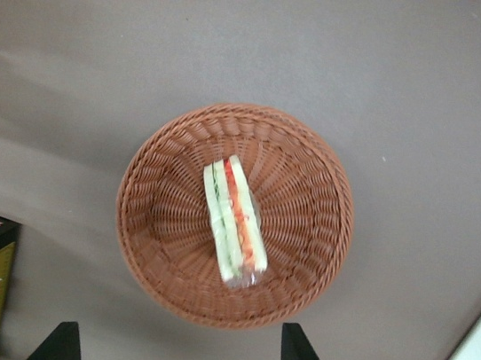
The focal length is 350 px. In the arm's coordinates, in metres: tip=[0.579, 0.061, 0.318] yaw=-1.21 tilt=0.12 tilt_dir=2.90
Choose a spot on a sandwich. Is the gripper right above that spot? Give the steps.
Sandwich: at (233, 222)
Going straight down, the gripper lands at: (211, 206)
Gap right in the image ≈ 0.025 m
Gap up in the image ≈ -0.013 m
Image right, in the arm's axes = (cos(yaw), sin(yaw)) = (cos(-1.21), sin(-1.21)) = (0.353, -0.936)
Image up, in the arm's axes = (-sin(yaw), cos(yaw)) = (0.936, 0.353)
Move = gap right × image right + gap up × image up = 0.025 × (0.353, -0.936) + (-0.013) × (0.936, 0.353) = (-0.003, -0.028) m
Goal = tip + move = (0.579, 0.061) + (-0.003, -0.028) = (0.576, 0.033) m
Length of the move = √((-0.003)² + (-0.028)²) = 0.028 m
Lined up (within 0.02 m)? 0.028 ≥ 0.02, so no
